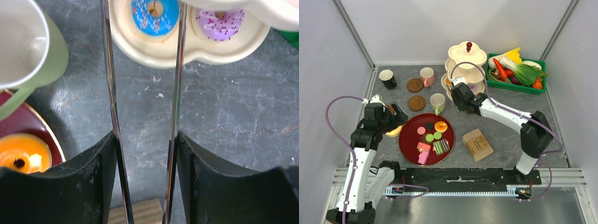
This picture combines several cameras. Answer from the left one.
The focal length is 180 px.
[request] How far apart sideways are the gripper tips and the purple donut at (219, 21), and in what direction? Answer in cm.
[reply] right 9.7
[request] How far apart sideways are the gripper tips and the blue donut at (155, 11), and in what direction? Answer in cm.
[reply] right 1.2
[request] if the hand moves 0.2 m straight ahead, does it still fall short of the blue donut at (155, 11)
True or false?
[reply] False
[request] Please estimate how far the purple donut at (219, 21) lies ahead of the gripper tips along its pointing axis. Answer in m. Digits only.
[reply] 0.161
